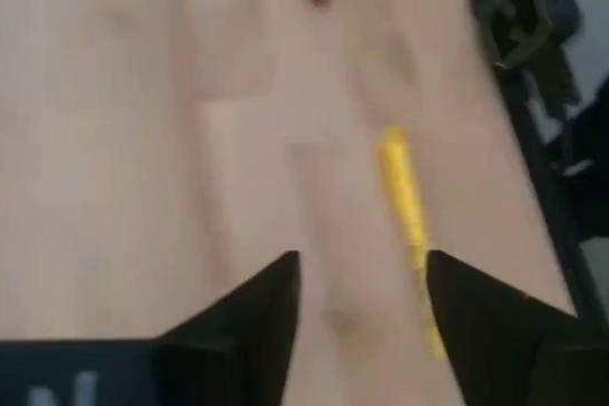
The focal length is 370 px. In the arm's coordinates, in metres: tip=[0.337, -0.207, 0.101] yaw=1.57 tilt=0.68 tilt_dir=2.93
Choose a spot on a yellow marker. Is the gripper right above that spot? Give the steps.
Yellow marker: at (402, 185)
Spot straight below the gripper: (322, 296)
Error right in the picture ~ 0.046 m
Error up in the picture ~ 0.064 m
Picture right, in the arm's axes = (cos(yaw), sin(yaw)) = (cos(1.57), sin(1.57)) = (0.001, 1.000)
Picture up, in the arm's axes = (-sin(yaw), cos(yaw)) = (-1.000, 0.001)
Move = error right * picture right + error up * picture up = 0.046 * (0.001, 1.000) + 0.064 * (-1.000, 0.001) = (-0.064, 0.046) m
New position = tip + move = (0.337, -0.207) + (-0.064, 0.046) = (0.273, -0.161) m
Length of the move = sqrt((-0.064)**2 + 0.046**2) = 0.079 m
Lined up (within 0.02 m)? 0.079 >= 0.02, so no
